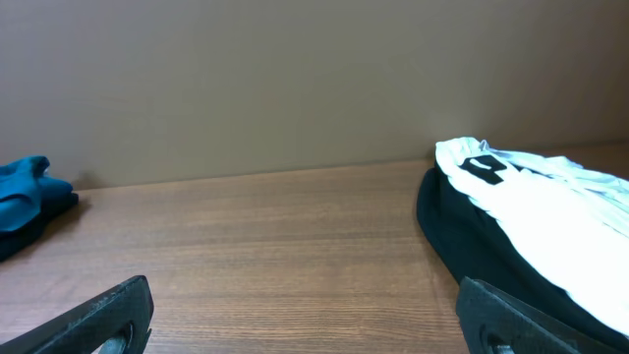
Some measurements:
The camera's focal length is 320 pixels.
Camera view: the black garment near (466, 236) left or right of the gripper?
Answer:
right
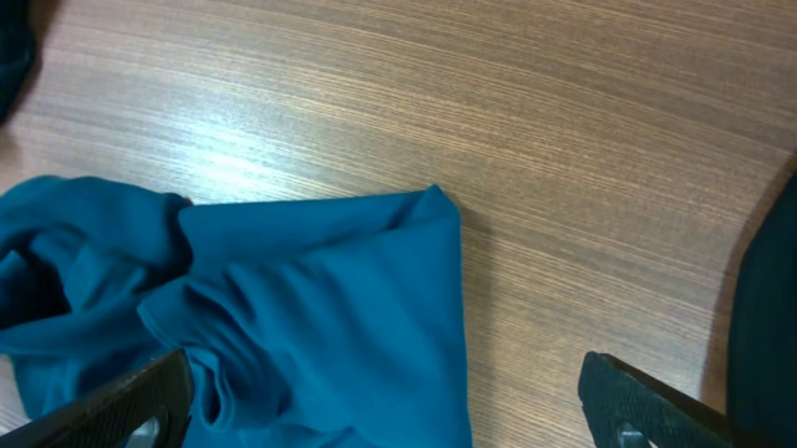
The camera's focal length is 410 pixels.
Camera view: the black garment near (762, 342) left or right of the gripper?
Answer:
right
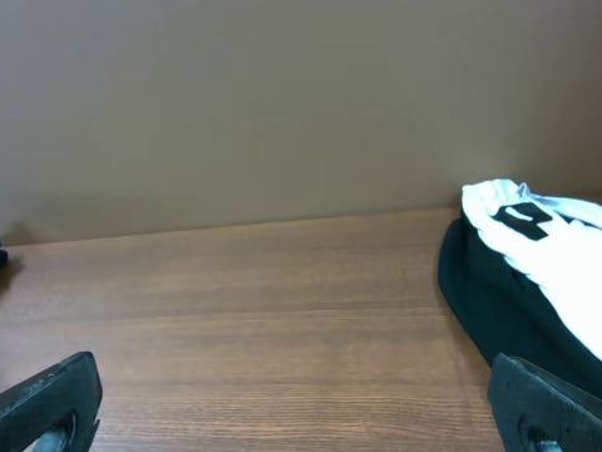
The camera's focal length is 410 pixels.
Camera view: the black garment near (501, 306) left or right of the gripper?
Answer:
right
